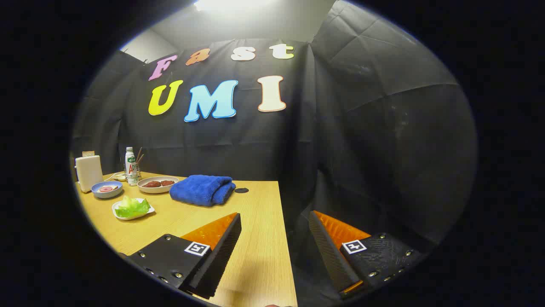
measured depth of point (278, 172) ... 24.0 inches
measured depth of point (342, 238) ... 2.8 inches
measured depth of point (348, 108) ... 19.9 inches
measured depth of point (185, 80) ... 20.9 inches
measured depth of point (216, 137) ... 22.7 inches
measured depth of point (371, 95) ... 17.0 inches
